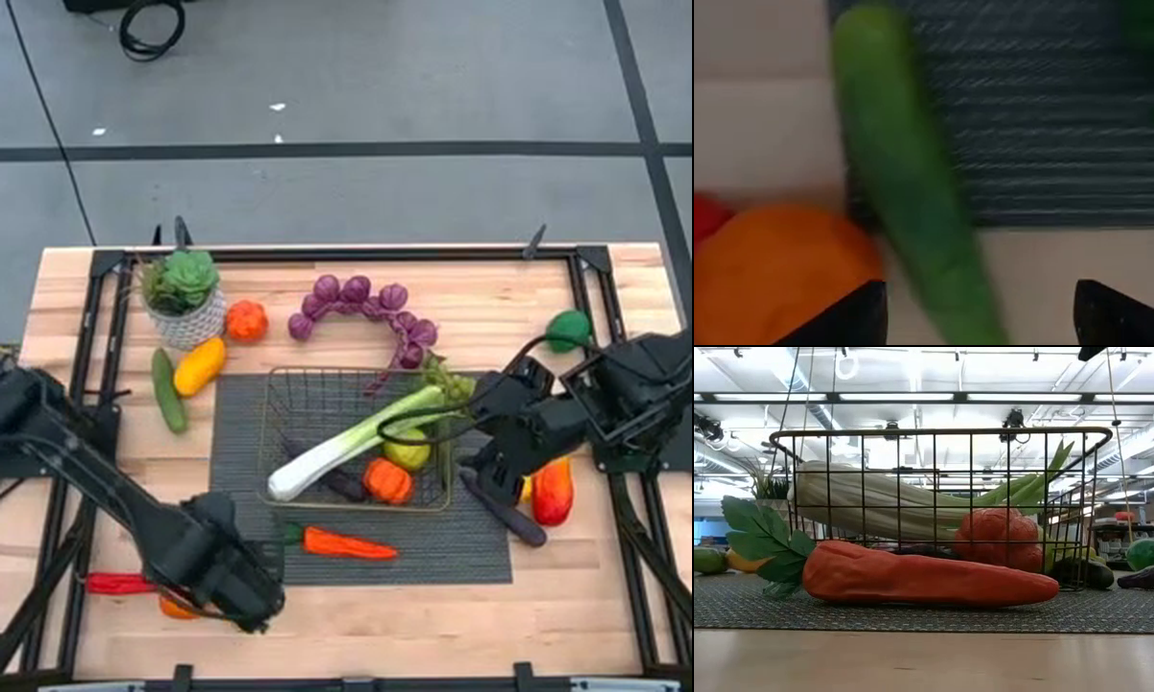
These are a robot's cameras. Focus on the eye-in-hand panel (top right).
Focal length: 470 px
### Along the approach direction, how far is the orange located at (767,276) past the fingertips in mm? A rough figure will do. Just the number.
52

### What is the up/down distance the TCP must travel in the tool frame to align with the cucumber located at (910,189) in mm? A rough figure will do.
up by 7

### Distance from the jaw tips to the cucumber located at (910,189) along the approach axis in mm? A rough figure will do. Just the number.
75

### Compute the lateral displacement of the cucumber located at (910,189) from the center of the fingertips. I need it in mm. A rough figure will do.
left by 23

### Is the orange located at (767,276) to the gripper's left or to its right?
left

